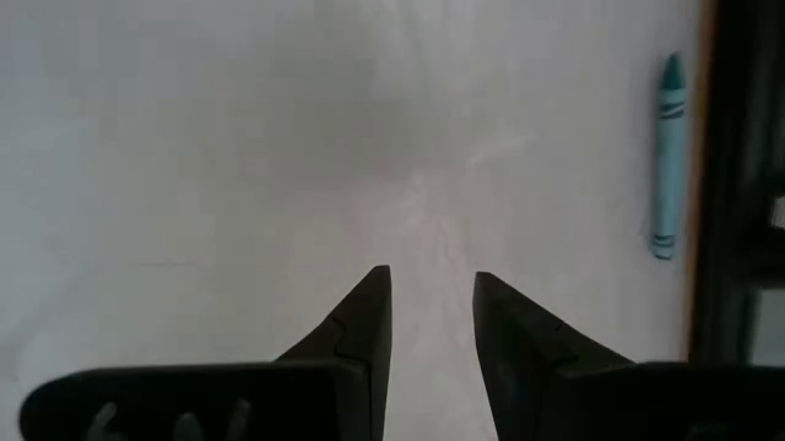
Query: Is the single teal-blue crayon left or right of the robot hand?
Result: right
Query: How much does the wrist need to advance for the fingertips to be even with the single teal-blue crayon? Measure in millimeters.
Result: 76
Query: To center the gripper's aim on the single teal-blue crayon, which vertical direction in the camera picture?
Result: up
